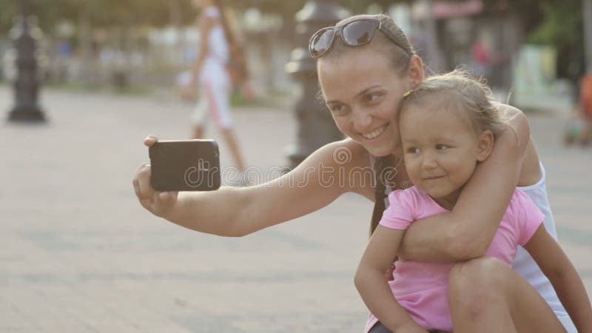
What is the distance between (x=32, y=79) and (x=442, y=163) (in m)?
33.6

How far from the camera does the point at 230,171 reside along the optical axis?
65.2 feet

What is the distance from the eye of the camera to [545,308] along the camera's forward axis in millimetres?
5435

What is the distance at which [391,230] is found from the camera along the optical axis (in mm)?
5450

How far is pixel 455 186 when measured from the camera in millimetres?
5466

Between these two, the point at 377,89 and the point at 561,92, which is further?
the point at 561,92

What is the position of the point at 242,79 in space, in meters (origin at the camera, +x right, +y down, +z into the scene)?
(-0.48, -0.77, 18.90)

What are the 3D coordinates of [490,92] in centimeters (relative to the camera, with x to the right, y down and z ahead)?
(51, -19, 563)

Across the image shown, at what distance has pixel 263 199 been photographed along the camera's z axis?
6300 millimetres

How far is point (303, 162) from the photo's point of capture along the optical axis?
635cm

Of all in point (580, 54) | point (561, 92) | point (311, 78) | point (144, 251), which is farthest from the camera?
point (561, 92)

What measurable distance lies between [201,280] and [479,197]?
535cm

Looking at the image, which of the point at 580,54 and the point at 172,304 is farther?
the point at 580,54

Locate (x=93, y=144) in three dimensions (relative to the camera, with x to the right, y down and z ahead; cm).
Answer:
(-273, -29, 2866)

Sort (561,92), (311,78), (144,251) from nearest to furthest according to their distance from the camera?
(144,251)
(311,78)
(561,92)

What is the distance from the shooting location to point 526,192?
5881 millimetres

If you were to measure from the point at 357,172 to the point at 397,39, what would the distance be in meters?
0.62

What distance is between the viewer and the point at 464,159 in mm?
5370

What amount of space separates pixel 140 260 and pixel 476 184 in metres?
6.39

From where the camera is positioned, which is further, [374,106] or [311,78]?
[311,78]

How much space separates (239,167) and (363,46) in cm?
1377

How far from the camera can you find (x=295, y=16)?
211 feet

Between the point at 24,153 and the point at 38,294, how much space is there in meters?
15.8
